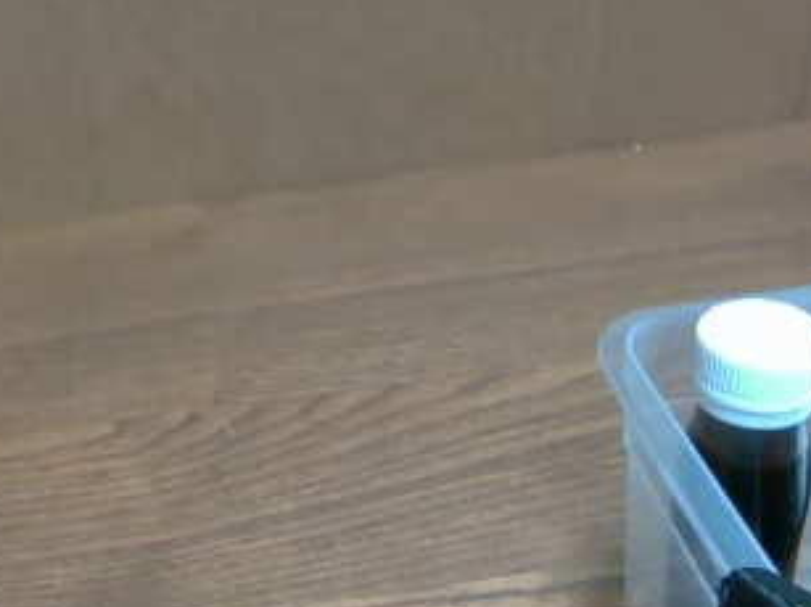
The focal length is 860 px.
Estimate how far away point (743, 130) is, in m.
0.60
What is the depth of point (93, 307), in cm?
50.3
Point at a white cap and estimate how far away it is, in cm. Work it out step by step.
Position in the image: (759, 336)
Edge pixels: (757, 429), (764, 300)
Size in pixels = √((764 - 757)² + (429 - 300)²) = 129 px
Actual size ≈ 3.3 cm
Distance = focal length × actual size / size in pixels = 860 × 3.3 / 129 = 22.0 cm
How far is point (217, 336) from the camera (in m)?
0.46
